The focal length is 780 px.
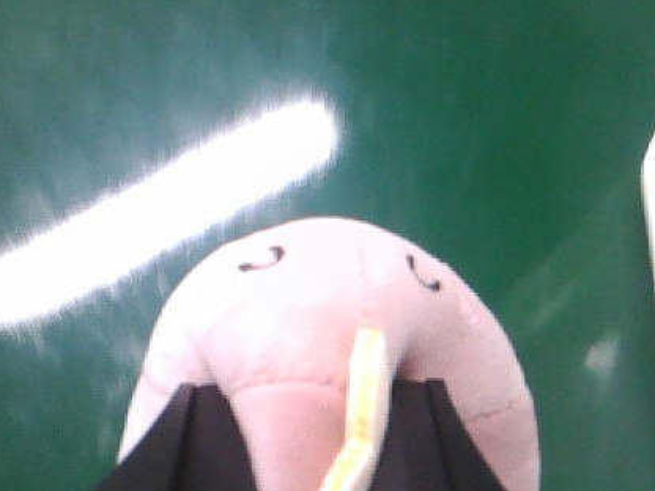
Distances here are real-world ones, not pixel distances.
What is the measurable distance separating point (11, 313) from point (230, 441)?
0.517 feet

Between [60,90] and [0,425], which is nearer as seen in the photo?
[0,425]

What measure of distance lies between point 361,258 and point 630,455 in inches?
5.93

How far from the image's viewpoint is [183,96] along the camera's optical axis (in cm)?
26.5

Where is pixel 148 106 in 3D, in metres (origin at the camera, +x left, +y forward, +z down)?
(0.061, 0.263, -0.047)

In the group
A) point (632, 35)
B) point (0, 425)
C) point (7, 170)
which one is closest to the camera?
point (0, 425)

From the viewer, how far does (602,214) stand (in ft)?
0.84

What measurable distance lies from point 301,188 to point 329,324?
14.8 centimetres

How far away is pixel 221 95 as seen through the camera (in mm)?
266

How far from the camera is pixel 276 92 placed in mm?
267

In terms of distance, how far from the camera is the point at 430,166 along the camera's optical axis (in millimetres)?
260

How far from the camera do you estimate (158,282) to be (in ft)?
0.79

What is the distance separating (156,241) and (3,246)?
0.05m

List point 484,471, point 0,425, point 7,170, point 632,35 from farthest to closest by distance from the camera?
1. point 632,35
2. point 7,170
3. point 0,425
4. point 484,471

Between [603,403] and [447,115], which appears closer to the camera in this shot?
[603,403]

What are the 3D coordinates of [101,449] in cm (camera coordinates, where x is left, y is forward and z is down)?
(6.5, 22.3, 5.8)

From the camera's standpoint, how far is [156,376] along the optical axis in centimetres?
12.1

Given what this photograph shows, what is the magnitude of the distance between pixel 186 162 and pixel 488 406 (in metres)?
0.16

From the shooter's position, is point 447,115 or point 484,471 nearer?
point 484,471

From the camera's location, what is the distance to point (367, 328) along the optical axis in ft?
0.36

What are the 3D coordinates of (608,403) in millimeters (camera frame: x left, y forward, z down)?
(-83, 234, 47)

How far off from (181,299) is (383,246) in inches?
1.33

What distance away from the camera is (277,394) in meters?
0.10
